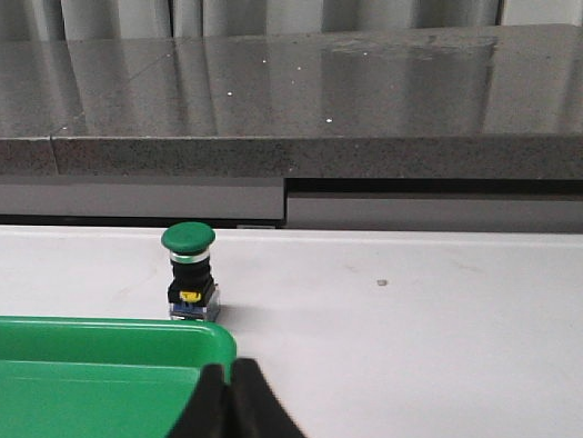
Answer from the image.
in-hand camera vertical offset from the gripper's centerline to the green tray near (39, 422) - down: 0.146m
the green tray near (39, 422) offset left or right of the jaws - left: 0.119m
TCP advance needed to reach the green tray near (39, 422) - 0.183m
